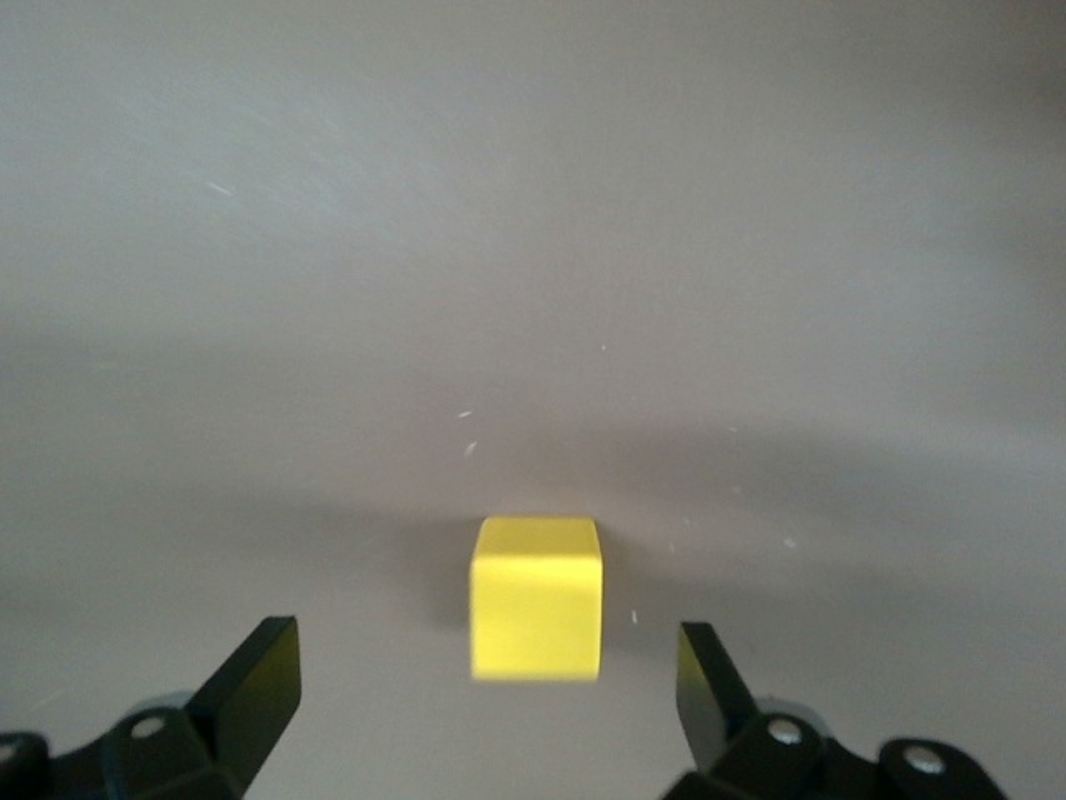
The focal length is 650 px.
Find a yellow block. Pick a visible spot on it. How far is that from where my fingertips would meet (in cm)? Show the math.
Where the fingertips would meet: at (494, 637), depth ≈ 16.4 cm
Yellow block: at (538, 565), depth ≈ 23.5 cm
Forward = object depth − fingertip depth = 23.5 − 16.4 = 7.1 cm
Right of the fingertips ≈ 1.1 cm
Down from the fingertips ≈ 0.0 cm
Straight-line distance = √(forward² + right² + down²) = √(7.1² + 1.1² + 0.0²) = 7.2 cm
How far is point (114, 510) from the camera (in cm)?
29.5
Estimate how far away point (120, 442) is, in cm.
28.9
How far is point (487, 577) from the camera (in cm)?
23.4
